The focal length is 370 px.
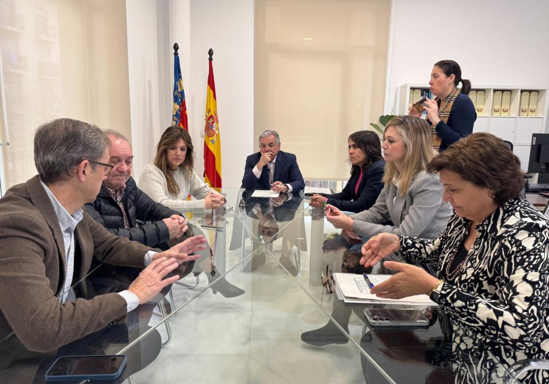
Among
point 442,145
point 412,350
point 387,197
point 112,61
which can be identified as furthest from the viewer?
point 112,61

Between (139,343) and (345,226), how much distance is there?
1496mm

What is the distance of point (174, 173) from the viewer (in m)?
3.05

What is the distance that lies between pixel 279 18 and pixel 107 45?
8.55 ft

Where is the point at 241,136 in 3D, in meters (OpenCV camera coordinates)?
(-0.51, -0.85, 5.67)

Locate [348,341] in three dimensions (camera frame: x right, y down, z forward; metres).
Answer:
(0.24, 0.48, 1.18)

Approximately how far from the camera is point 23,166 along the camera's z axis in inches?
102

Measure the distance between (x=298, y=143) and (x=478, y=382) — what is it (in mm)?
4970

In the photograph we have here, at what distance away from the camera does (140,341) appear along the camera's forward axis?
43.3 inches

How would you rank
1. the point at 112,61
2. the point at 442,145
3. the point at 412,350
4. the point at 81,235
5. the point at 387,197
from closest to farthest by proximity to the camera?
the point at 412,350
the point at 81,235
the point at 387,197
the point at 442,145
the point at 112,61

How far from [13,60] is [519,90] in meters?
5.82

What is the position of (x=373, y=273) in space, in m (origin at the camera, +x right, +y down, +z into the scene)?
(0.42, 0.35, 1.57)

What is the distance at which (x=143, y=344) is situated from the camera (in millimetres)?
1102

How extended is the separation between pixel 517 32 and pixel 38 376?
6696mm

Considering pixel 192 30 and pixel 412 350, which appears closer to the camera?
pixel 412 350

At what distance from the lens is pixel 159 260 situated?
4.56ft

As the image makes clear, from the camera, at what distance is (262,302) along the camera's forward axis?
1.92m

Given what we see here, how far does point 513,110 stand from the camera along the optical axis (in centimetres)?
523

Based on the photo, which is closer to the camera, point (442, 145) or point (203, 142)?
point (442, 145)

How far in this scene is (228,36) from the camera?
5406 millimetres

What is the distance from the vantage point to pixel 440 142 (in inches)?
119

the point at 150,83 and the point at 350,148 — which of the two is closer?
the point at 350,148

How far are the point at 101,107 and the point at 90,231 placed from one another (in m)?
2.50
